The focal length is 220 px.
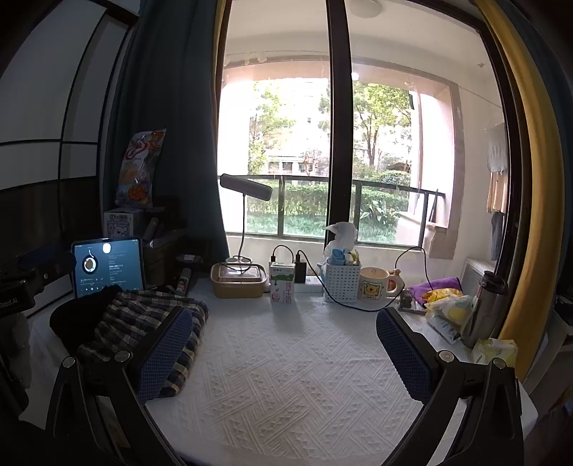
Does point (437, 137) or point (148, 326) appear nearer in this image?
point (148, 326)

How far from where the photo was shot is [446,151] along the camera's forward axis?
171.9 cm

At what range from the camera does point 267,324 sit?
507 millimetres

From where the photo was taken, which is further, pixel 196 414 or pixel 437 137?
pixel 437 137

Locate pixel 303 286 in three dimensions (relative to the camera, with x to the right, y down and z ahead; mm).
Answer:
(59, 127, 670)

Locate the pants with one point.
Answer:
[143, 323]

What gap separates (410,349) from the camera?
0.237ft

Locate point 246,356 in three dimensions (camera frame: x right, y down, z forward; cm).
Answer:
(-7.4, 22.0, 39.3)

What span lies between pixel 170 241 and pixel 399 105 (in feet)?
7.708

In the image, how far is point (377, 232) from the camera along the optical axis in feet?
7.107

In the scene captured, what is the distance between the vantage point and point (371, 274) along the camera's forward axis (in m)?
0.642

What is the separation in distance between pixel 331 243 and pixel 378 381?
1.421 ft

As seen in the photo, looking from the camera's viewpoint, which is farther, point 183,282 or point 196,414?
point 183,282

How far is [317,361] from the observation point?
1.267ft

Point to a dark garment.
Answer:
(82, 315)

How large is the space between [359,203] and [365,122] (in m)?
0.849

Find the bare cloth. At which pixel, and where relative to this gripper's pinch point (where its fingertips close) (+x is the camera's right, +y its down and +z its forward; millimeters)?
(287, 376), offset (5, 200, 218)

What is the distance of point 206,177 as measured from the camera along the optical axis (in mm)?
614

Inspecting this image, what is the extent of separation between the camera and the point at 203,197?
2.108ft

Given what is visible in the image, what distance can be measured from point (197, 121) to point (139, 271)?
476 mm
